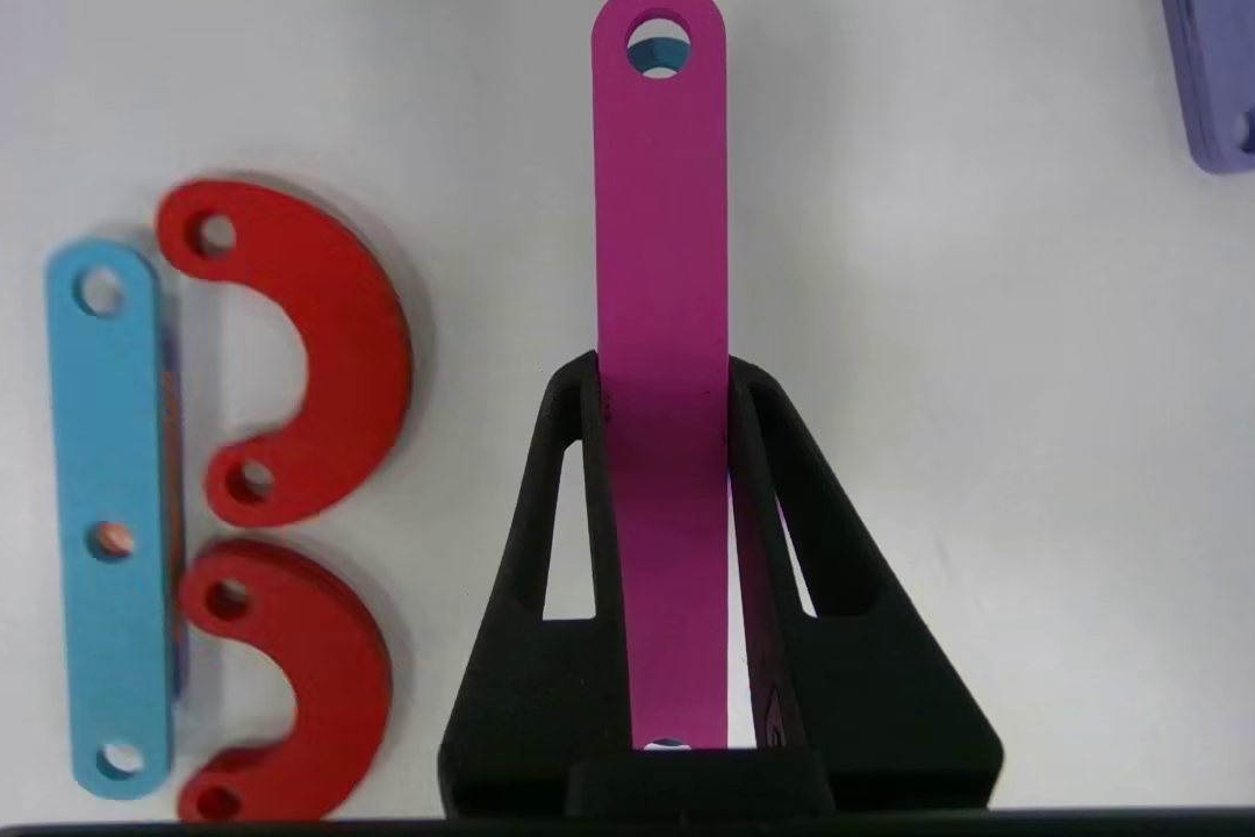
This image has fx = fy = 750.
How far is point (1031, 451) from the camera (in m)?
0.173
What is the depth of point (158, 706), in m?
0.160
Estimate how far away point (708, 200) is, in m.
0.109
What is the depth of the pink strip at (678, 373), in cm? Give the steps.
Actual span ≈ 2.0 cm
Opposite edges: (600, 374), (729, 373)
Span in pixels = √((729 − 600)² + (374 − 373)²) = 129 px
Depth = focal length × actual span / span in pixels = 750 × 2.0 / 129 = 11.6 cm
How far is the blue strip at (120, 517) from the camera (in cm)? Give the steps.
Actual span ≈ 2.2 cm
Opposite edges: (58, 520), (168, 515)
Span in pixels = √((168 − 58)² + (520 − 515)²) = 110 px
Depth = focal length × actual span / span in pixels = 750 × 2.2 / 110 = 15.0 cm
